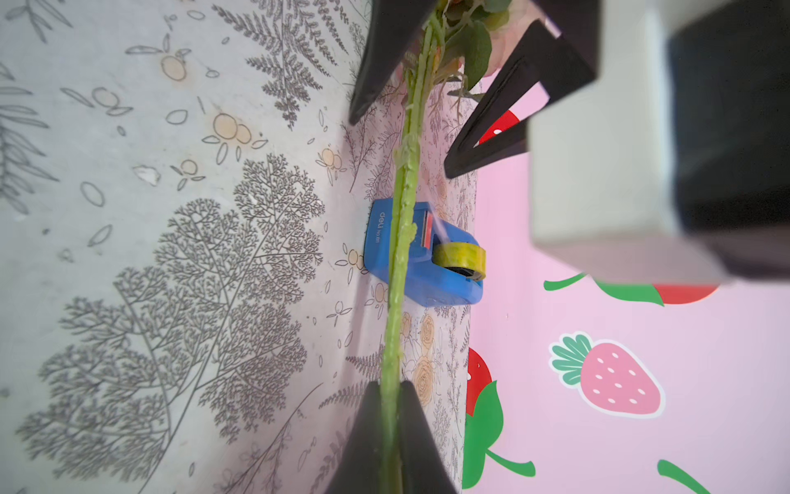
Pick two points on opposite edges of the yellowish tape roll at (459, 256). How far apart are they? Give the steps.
Real span ≈ 2.2 cm
Edges: (455, 271), (467, 243)
Span in pixels = √((467 − 455)² + (271 − 243)²) = 30 px
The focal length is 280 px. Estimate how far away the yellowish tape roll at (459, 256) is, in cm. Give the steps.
Depth = focal length × real span / span in pixels = 280 × 2.2 / 30 = 20.5 cm
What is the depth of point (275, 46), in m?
0.148
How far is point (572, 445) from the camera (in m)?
0.294
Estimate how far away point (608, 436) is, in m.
0.282
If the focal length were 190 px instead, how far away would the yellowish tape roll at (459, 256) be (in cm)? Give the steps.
Depth = focal length × real span / span in pixels = 190 × 2.2 / 30 = 13.9 cm
